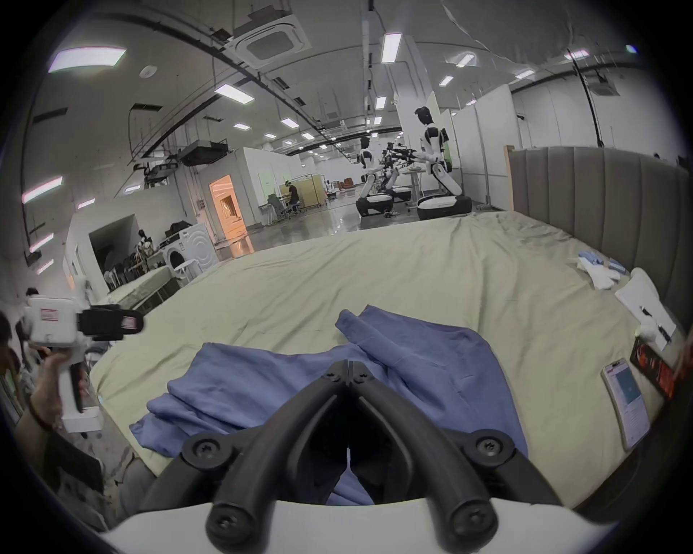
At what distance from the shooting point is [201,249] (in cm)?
244.2

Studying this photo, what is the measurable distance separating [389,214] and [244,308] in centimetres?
333.7

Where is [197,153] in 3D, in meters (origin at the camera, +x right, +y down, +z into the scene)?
(-4.741, -3.946, 4.620)

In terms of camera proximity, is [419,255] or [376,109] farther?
[376,109]

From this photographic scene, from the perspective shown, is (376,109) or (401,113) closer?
(401,113)

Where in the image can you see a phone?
(627, 403)

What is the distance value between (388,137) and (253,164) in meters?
5.44

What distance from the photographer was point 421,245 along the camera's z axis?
67.9cm

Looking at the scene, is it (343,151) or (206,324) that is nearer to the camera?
(206,324)

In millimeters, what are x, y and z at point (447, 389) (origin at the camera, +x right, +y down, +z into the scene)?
(117, 130, 197)

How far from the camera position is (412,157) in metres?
2.06

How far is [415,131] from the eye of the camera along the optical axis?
15.514 feet

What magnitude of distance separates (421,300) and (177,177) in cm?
891.6

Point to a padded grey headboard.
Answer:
(601, 203)

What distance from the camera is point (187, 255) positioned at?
2.16m

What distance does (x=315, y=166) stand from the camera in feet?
24.72

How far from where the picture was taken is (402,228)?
3.096 ft

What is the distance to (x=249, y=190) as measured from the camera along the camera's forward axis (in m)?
6.48

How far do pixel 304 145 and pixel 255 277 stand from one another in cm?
878.5
